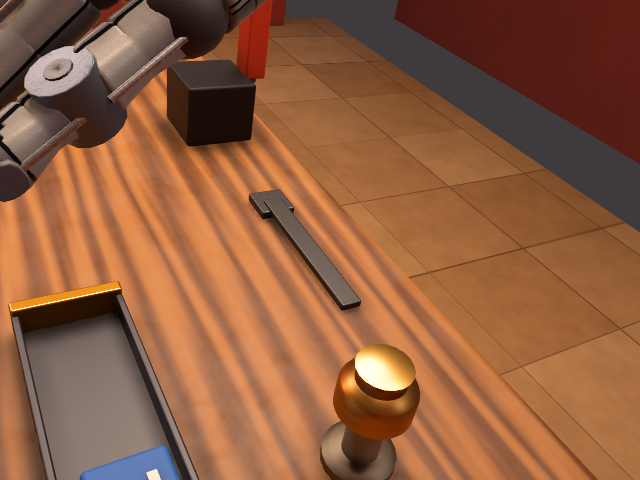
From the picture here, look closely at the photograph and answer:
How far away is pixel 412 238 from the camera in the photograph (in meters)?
2.231

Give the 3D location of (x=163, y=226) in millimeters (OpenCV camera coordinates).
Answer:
(-164, -14, 643)

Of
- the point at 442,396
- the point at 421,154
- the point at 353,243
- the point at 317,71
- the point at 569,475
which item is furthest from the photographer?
the point at 317,71

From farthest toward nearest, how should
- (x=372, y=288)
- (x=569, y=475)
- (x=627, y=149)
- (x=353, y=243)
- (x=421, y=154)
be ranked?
(x=627, y=149), (x=421, y=154), (x=353, y=243), (x=372, y=288), (x=569, y=475)

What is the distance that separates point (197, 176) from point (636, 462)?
55.75 inches

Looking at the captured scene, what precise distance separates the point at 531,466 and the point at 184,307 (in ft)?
1.036

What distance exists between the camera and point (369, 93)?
10.815 ft

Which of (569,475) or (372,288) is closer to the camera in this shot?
(569,475)

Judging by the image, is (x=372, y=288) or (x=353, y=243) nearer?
(x=372, y=288)

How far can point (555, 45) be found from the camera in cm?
339.0

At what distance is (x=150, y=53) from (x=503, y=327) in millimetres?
1892

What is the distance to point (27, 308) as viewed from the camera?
0.476 metres

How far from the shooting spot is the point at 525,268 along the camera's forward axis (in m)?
2.186

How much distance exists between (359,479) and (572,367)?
1572 millimetres

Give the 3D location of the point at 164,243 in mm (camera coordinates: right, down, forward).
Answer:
(-157, 4, 620)

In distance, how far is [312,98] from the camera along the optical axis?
3125 millimetres

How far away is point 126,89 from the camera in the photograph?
0.142 metres

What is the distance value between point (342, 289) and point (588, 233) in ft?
7.018

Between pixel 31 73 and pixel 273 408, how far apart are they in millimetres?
378

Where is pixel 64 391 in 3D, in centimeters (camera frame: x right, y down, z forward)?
(-18.7, 11.1, 45.0)

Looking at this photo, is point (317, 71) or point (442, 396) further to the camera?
point (317, 71)

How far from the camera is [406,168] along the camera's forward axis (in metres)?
2.664

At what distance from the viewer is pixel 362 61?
12.111ft
